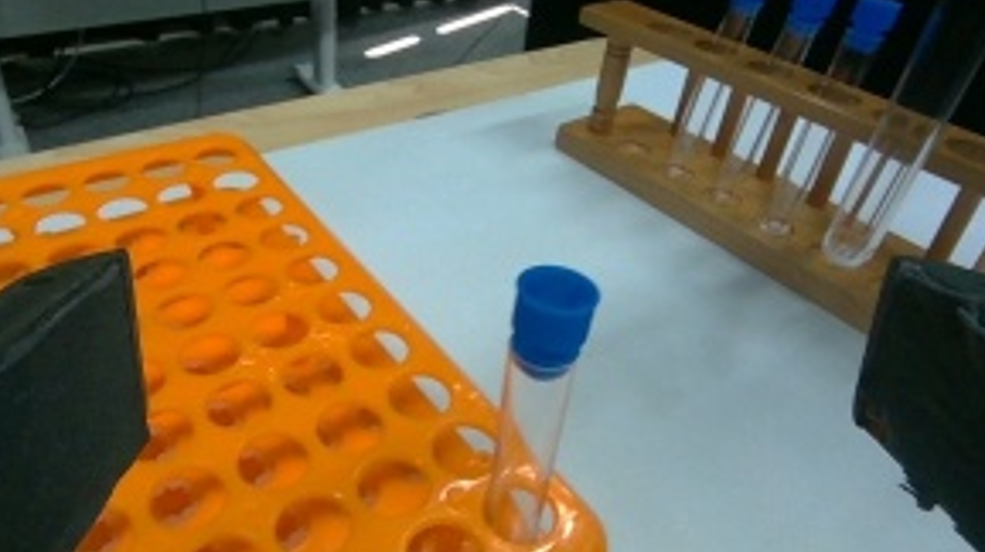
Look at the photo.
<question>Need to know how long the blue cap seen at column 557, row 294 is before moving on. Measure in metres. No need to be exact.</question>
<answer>Around 0.02 m long.</answer>
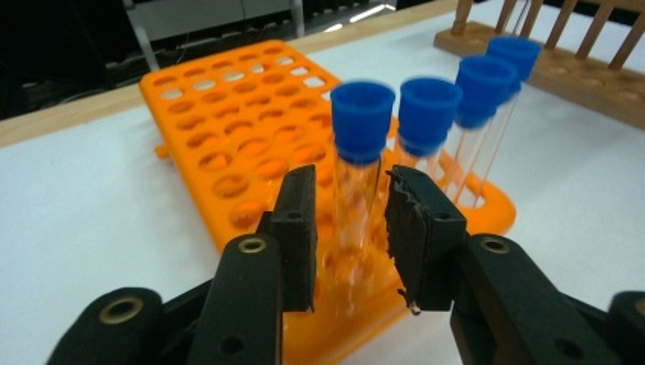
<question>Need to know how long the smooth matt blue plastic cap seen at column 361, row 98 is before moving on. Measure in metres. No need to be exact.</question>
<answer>Around 0.02 m long.</answer>
